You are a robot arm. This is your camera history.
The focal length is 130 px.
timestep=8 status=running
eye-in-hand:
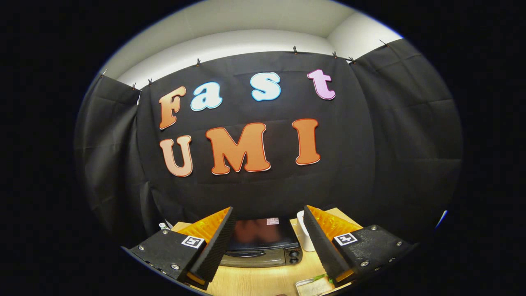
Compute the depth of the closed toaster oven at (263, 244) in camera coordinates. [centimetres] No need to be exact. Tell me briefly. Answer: 31 cm from the camera.
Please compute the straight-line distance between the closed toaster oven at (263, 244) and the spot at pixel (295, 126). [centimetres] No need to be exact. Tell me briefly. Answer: Straight line: 68 cm.
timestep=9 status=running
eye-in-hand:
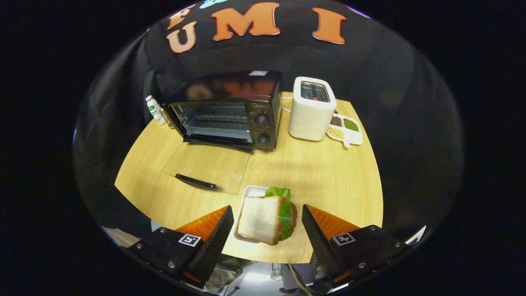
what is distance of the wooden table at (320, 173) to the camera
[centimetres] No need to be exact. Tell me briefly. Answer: It's about 36 cm away.
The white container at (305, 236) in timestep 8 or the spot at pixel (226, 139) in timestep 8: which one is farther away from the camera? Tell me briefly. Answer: the spot at pixel (226, 139) in timestep 8
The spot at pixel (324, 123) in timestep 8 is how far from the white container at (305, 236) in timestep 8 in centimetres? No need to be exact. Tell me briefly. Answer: It's about 70 cm.
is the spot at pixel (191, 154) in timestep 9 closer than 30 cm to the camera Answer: Nope
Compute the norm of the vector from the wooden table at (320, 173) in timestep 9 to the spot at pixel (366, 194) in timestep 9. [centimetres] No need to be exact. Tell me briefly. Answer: I'd say 17 cm.
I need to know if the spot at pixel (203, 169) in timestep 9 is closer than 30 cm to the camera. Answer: Nope
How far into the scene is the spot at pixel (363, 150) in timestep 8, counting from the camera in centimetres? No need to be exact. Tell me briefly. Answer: 76 cm from the camera.
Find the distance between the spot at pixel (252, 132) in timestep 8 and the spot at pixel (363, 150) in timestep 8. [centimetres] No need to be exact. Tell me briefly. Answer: That's roughly 75 cm.
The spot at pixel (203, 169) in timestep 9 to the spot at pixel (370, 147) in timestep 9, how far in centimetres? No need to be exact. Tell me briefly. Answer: Looks like 60 cm.
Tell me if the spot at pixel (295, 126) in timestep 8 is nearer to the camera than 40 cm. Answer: Nope
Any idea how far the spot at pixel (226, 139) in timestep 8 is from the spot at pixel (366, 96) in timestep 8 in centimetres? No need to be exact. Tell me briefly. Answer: Estimated: 108 cm.
